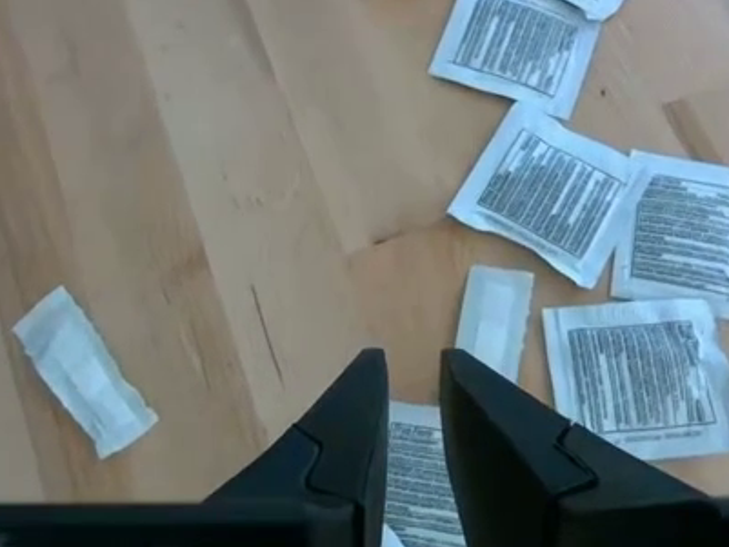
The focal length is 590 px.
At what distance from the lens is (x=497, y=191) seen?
0.210m

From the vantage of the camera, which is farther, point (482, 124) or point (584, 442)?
point (482, 124)

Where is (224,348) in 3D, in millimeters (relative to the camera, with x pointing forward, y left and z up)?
(199, 47, -25)

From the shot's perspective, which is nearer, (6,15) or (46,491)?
(46,491)

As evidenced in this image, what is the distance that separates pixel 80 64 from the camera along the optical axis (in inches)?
9.20

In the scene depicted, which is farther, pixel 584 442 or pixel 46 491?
pixel 46 491

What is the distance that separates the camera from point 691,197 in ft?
0.683

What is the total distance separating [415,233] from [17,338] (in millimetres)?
140

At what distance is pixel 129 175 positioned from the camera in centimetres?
21.9

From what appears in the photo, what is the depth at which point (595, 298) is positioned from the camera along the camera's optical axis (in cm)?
19.9

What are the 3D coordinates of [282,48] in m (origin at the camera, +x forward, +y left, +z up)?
(0.233, 0.032, 0.088)

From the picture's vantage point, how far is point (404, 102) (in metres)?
0.224

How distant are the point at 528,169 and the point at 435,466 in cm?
10.7

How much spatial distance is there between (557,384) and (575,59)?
12.4cm

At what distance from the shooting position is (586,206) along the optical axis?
0.208m

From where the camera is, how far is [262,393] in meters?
0.194

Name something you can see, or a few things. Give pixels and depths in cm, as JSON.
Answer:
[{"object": "small pale strip", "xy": [80, 373], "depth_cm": 19.7}]

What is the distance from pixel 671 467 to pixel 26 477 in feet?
0.669
